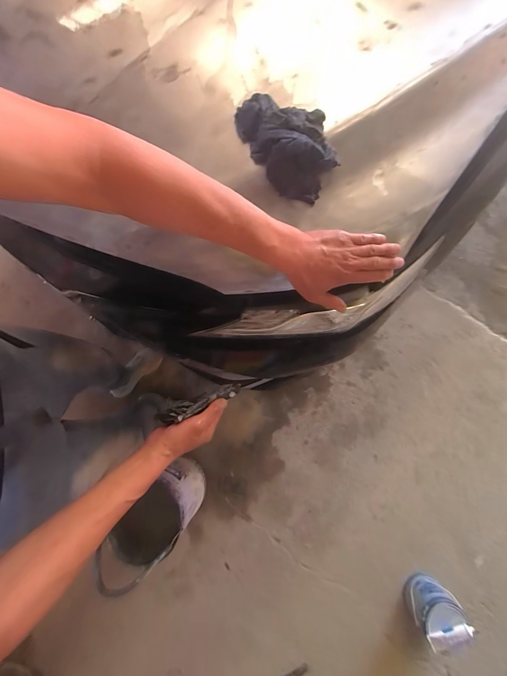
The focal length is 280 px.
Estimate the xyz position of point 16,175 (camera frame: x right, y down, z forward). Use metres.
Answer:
(-0.188, -0.129, 0.222)

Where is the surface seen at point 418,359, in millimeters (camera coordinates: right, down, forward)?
(787, 95, 1341)

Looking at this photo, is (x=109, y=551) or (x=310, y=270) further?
(x=109, y=551)

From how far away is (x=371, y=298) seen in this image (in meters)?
0.636

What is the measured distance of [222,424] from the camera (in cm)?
138.0

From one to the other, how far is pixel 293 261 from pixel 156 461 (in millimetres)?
361

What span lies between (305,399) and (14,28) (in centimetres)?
135.4

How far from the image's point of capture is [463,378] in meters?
1.309

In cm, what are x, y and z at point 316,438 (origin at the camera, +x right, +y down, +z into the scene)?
(28.3, 44.3, 128.9)

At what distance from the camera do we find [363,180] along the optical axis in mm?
440

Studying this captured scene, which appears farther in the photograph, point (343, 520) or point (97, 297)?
point (343, 520)

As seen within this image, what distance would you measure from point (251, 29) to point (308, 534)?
5.198 ft

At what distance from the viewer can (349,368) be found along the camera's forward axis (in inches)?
53.47

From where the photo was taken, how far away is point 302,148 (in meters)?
0.384

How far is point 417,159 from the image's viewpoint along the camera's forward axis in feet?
1.445

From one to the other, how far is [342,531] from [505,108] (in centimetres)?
144.5

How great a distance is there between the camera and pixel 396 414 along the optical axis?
4.300ft

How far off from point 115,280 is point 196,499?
34.83 inches

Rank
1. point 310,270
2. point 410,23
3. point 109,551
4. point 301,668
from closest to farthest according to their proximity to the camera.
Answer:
point 310,270 → point 410,23 → point 109,551 → point 301,668

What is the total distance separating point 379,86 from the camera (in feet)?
1.406

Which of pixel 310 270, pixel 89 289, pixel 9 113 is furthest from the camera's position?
pixel 89 289

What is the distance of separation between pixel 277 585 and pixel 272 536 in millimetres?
169

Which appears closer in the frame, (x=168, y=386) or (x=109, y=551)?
(x=109, y=551)
